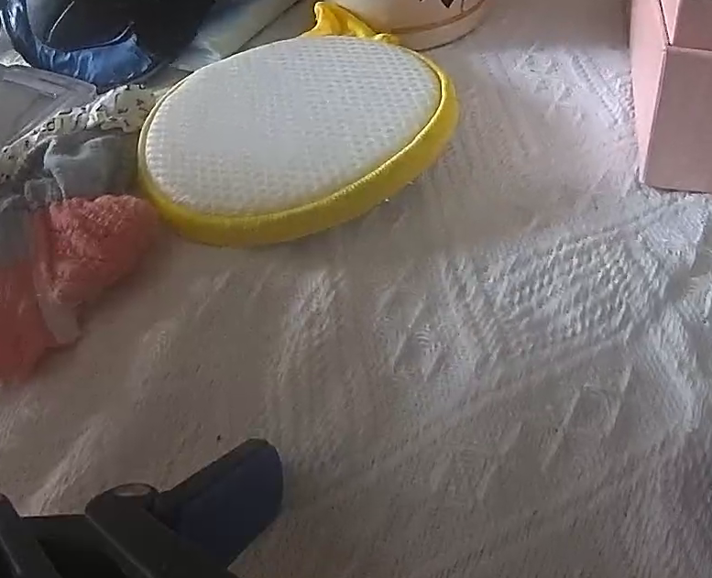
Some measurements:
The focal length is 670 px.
<question>Could you estimate how far the point at (442, 262) is from the camera, in cm?</question>
<answer>Looks like 19.1 centimetres.</answer>
<question>Could you estimate how far the point at (612, 481) is from the camera, in cm?</question>
<answer>Looks like 14.2 centimetres.</answer>
<question>Could you estimate how far the point at (454, 391) is from the camera, in cm?</question>
<answer>Looks like 16.4 centimetres.</answer>
<question>Could you estimate how far the point at (257, 390) is from the camera, in cm?</question>
<answer>Looks like 17.3 centimetres.</answer>
<question>Could you estimate how far the point at (123, 248) is from the camera, in cm?</question>
<answer>Looks like 19.7 centimetres.</answer>
<question>Could you estimate how far the point at (416, 278) is from the camera, in cm?</question>
<answer>Looks like 18.8 centimetres.</answer>
<question>So how far away from us is the point at (701, 86) in this picture, in cm?</question>
<answer>Around 16.5 centimetres.</answer>
